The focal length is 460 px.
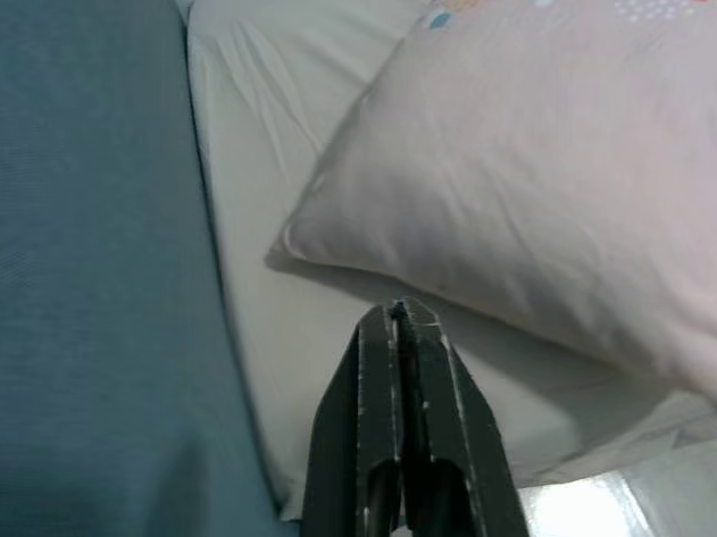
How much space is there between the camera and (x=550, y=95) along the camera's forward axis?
345mm

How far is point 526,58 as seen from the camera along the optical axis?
1.219ft

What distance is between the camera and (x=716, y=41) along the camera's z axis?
356 mm

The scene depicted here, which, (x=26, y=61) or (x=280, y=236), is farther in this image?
(x=280, y=236)

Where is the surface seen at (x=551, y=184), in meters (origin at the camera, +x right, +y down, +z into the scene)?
(0.130, -0.057, 0.310)

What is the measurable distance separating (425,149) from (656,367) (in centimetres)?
21.2

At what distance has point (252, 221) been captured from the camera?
0.498 meters

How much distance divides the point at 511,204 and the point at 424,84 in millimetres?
147

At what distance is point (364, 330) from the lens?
0.091 m

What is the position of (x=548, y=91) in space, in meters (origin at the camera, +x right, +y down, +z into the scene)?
(0.143, -0.134, 0.347)

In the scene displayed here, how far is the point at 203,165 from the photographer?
1.837 ft

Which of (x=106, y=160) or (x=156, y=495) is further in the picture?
(x=106, y=160)

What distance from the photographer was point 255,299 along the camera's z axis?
0.442 m

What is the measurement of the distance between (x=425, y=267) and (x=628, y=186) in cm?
14.5

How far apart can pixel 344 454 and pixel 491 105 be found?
0.340 meters

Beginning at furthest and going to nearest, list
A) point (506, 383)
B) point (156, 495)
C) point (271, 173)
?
point (271, 173), point (506, 383), point (156, 495)

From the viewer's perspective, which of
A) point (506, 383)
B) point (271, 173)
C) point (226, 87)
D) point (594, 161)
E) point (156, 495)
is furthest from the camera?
point (226, 87)

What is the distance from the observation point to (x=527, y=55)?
374 mm

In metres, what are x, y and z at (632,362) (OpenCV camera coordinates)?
(0.168, 0.058, 0.280)

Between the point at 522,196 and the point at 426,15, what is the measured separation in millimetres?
273

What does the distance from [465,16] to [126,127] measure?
0.315m

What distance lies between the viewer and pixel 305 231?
0.403 m

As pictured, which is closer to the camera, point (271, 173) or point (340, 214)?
point (340, 214)
